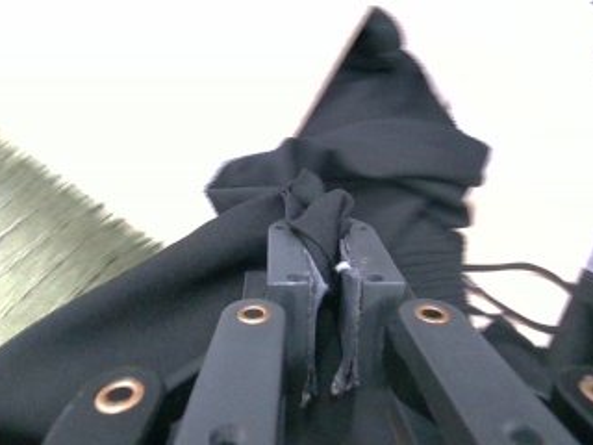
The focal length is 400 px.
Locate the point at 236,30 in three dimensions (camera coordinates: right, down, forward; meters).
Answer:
(-0.058, -0.184, 0.383)

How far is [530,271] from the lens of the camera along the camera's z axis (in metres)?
0.289

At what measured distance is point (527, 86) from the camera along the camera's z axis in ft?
1.229

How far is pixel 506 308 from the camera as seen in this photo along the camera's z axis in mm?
271

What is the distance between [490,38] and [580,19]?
0.373ft

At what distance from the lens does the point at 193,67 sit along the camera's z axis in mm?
356

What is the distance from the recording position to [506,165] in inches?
12.92

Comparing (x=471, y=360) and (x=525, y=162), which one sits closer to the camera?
(x=471, y=360)

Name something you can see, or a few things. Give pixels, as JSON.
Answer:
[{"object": "black cloth", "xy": [393, 156]}]

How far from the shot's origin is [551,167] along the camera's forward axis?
0.332 m

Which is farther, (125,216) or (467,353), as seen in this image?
(125,216)

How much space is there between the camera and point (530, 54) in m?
0.397

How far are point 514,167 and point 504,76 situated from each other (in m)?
0.106

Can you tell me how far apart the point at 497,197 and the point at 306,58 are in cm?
20.6

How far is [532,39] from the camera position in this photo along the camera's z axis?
16.02 inches

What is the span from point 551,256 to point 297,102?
229 mm

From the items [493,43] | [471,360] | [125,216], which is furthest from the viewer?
[493,43]

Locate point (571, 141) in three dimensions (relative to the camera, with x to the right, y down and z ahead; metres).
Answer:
(0.234, -0.069, 0.346)
